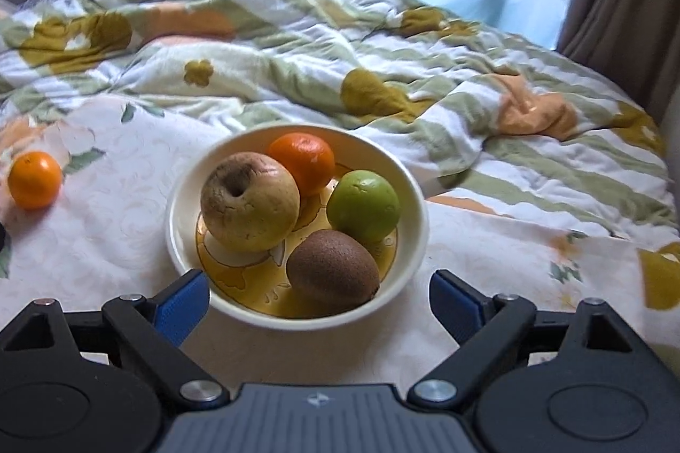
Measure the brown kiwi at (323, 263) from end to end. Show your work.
Actual size ≈ 5.8 cm
Opposite edges: (296, 246), (373, 295)
Size in pixels = √((373 − 296)² + (295 − 246)²) = 91 px
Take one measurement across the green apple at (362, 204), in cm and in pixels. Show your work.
Actual size ≈ 5.1 cm
Opposite edges: (334, 190), (397, 222)
Size in pixels = √((397 − 334)² + (222 − 190)²) = 71 px
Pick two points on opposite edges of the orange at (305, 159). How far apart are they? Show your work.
Actual size ≈ 5.2 cm
Opposite edges: (285, 134), (326, 185)
Size in pixels = √((326 − 285)² + (185 − 134)²) = 65 px
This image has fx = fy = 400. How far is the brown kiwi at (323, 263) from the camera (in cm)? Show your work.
Depth = focal length × actual size / size in pixels = 400 × 5.8 / 91 = 25.5 cm
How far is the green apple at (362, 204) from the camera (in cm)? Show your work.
Depth = focal length × actual size / size in pixels = 400 × 5.1 / 71 = 28.7 cm
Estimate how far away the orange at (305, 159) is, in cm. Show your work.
Depth = focal length × actual size / size in pixels = 400 × 5.2 / 65 = 32.0 cm
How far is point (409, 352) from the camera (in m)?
0.247
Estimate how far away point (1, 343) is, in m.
0.060
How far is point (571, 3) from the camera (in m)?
0.993
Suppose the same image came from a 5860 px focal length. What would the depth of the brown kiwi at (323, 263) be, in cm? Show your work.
Depth = focal length × actual size / size in pixels = 5860 × 5.8 / 91 = 373.5 cm
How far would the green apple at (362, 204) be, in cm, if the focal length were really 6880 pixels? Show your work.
Depth = focal length × actual size / size in pixels = 6880 × 5.1 / 71 = 494.2 cm
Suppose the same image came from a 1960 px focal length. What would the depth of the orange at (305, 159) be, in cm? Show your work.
Depth = focal length × actual size / size in pixels = 1960 × 5.2 / 65 = 156.8 cm
